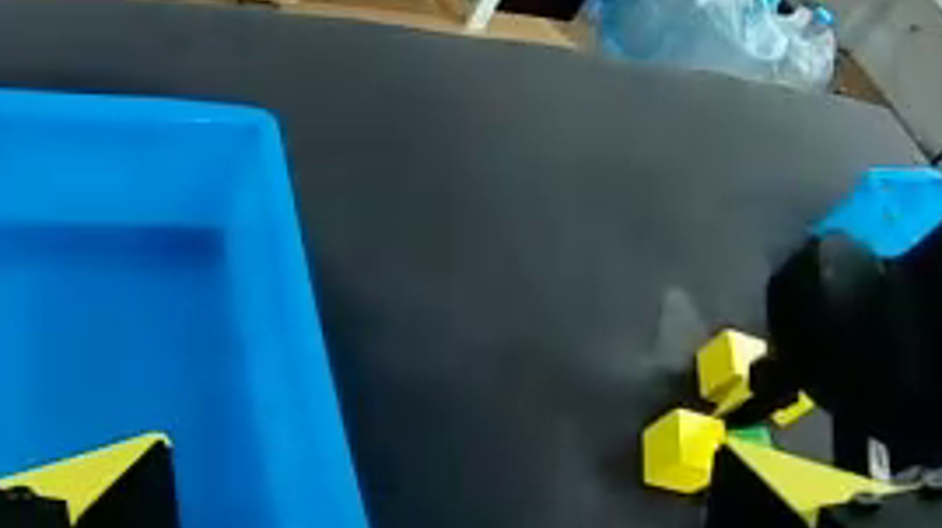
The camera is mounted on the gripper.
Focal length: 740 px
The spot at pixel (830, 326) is 14.5 cm above the tabletop.
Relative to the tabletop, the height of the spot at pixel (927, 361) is 15.6 cm.
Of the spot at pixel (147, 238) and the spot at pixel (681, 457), the spot at pixel (147, 238) is lower.
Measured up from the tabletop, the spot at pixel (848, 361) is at 13.9 cm.
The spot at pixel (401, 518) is 0.0 cm above the tabletop.
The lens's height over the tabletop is 27.5 cm.
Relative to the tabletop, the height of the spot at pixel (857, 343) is 14.4 cm.
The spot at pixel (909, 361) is 15.2 cm above the tabletop.
